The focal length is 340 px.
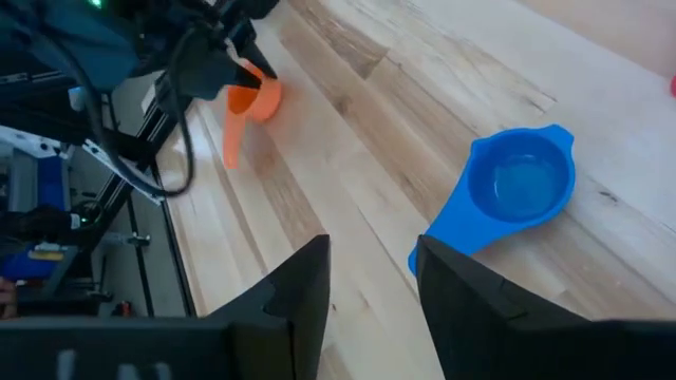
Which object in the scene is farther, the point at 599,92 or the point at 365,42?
the point at 365,42

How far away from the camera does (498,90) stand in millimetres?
274

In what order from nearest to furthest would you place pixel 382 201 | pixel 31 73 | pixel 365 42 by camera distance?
1. pixel 382 201
2. pixel 365 42
3. pixel 31 73

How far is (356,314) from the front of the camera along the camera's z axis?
0.309 meters

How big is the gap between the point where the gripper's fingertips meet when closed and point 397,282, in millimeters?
194

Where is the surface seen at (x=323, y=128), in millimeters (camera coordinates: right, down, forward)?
(-21, -74, 384)

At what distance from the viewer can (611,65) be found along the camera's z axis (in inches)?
9.09

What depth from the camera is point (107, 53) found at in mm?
246

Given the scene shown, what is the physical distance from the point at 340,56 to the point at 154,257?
2.297 metres

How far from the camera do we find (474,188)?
242 mm

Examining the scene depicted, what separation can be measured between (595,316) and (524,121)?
0.458ft

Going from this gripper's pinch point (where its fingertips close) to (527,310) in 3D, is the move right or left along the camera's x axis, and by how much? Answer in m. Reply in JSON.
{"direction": "right", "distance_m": 0.023}

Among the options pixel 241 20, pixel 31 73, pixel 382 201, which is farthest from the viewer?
pixel 31 73

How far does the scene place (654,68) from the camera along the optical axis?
0.710ft

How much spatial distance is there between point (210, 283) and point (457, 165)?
1.144 ft

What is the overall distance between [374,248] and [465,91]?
158mm

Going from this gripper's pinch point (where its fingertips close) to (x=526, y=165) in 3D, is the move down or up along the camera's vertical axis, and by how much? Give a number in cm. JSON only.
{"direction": "up", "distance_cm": 4.0}

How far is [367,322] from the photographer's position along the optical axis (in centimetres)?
30.1

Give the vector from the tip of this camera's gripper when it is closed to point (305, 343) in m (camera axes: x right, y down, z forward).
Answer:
(-0.018, 0.012, -0.039)

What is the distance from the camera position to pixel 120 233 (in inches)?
96.03

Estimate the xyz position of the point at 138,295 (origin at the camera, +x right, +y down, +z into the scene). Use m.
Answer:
(-1.365, 0.673, 2.268)

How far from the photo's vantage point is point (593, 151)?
0.743ft

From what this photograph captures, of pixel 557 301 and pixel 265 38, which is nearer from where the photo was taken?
pixel 557 301

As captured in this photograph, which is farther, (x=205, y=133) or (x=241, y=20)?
(x=205, y=133)

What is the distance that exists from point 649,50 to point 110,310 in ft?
9.769

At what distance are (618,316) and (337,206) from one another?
233 millimetres

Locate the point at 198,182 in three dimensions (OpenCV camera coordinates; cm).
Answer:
(-22.3, -1.9, 52.5)
